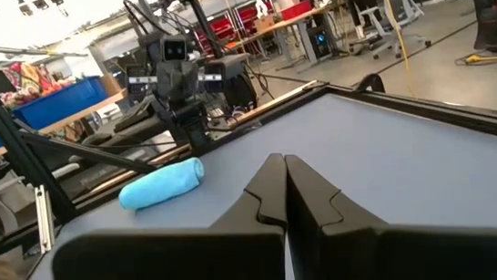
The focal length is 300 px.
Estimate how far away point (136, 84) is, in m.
0.569
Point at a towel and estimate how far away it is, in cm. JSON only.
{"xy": [176, 179], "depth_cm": 60.4}
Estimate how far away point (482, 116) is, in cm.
41.4
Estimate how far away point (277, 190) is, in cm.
7.5
